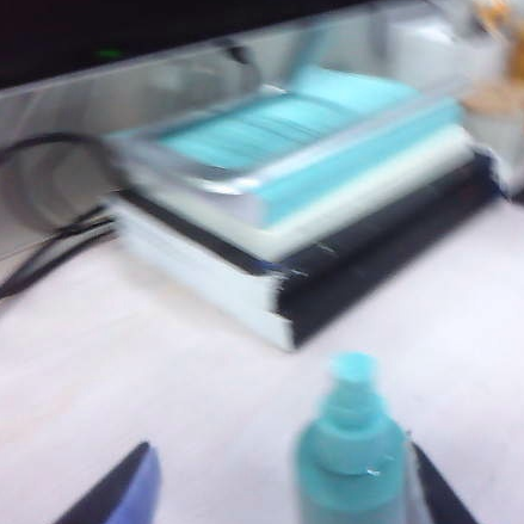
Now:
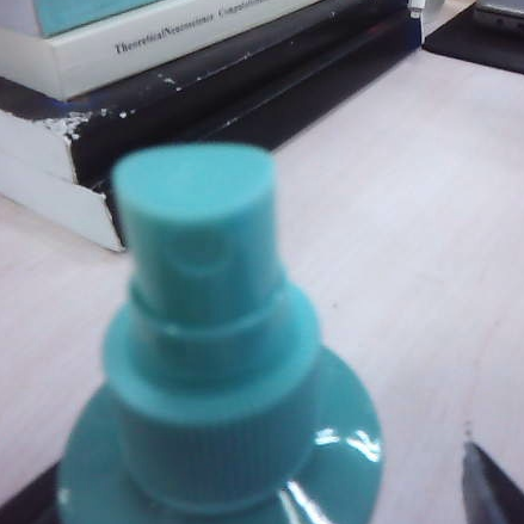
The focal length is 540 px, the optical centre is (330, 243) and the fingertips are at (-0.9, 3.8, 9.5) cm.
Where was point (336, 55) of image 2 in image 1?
[434, 215]
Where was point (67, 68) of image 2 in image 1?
[275, 245]
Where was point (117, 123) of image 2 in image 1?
[302, 279]
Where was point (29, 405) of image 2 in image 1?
[248, 435]
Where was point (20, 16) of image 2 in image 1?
[257, 219]
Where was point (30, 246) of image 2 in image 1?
[239, 346]
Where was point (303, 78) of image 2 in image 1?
[409, 235]
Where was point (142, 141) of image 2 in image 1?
[312, 286]
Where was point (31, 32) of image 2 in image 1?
[261, 228]
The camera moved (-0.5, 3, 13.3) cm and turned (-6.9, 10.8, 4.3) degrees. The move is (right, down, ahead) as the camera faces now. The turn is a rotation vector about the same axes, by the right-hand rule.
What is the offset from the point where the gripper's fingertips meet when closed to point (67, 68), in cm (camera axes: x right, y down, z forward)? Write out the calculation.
Same point in image 1: (275, 245)
Lens distortion: small
Corrected for the turn = (275, 245) rotated by (6.9, -10.8, -4.3) degrees = (166, 187)
Parallax in y = 187 − 68 = 119 px
Pixels from centre = 187 − 243 = -56 px
Depth = (focal length × move down − pixels from centre × move ahead) / parallax = (540 × 3 − (-56) × 13.3) / 119 = (1620 − (-744.8)) / 119 = 2364.8 / 119 = 19.9 cm
Right of the camera = (x − centre x) × depth / focal length = (67 − 330) × 19.9 / 540 = -9.7 cm
Down from the camera = (y − centre y) × depth / focal length = (68 − 243) × 19.9 / 540 = -6.4 cm
Offset = (right, down, depth) − fingertips = (-9.7, -6.4, 19.9) − (-0.9, 3.8, 9.5) = (-8.8, -10.2, 10.4) cm
If I closed now, would that point be between the fingertips? no
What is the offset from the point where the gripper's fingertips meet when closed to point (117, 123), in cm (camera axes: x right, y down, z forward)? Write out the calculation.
Same point in image 1: (302, 279)
Lens distortion: small
Corrected for the turn = (302, 279) rotated by (6.9, -10.8, -4.3) degrees = (198, 220)
Parallax in y = 220 − 123 = 97 px
Pixels from centre = 220 − 243 = -23 px
Depth = (focal length × move down − pixels from centre × move ahead) / parallax = (540 × 3 − (-23) × 13.3) / 97 = (1620 − (-305.9)) / 97 = 1925.9 / 97 = 19.9 cm
Right of the camera = (x − centre x) × depth / focal length = (117 − 330) × 19.9 / 540 = -7.8 cm
Down from the camera = (y − centre y) × depth / focal length = (123 − 243) × 19.9 / 540 = -4.4 cm
Offset = (right, down, depth) − fingertips = (-7.8, -4.4, 19.9) − (-0.9, 3.8, 9.5) = (-6.9, -8.2, 10.4) cm
If I closed now, would that point be between the fingertips? no
